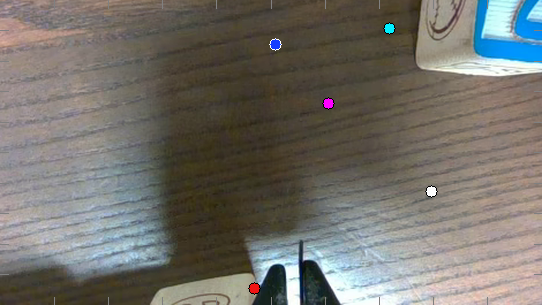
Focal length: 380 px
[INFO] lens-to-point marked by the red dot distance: 106 millimeters
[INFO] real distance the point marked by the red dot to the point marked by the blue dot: 69 millimeters
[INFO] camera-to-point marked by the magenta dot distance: 108 millimeters
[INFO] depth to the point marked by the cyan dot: 106 millimeters
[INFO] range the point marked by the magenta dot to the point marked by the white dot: 42 millimeters
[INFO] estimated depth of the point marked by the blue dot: 105 millimeters
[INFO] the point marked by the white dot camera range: 113 millimeters
